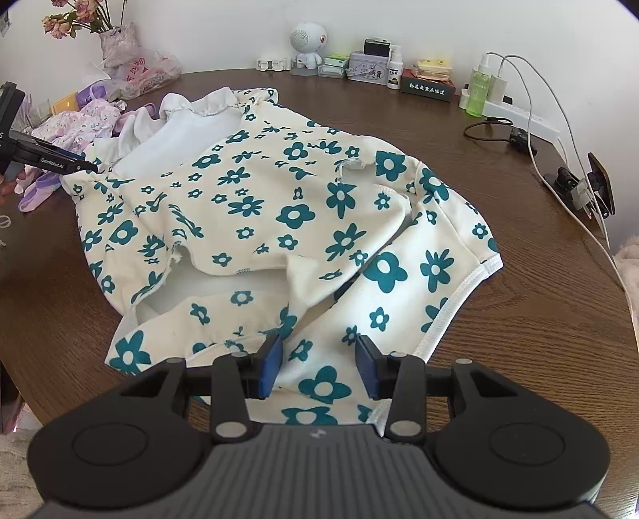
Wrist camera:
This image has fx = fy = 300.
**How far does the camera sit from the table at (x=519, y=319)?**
Approximately 18.4 centimetres.

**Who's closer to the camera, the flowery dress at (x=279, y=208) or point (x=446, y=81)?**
The flowery dress at (x=279, y=208).

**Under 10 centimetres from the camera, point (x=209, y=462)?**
Yep.

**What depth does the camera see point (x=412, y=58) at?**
Approximately 51.3 centimetres.

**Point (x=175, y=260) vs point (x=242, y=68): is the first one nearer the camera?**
Yep.

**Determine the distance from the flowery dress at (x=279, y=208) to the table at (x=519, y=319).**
Approximately 21.0 centimetres.

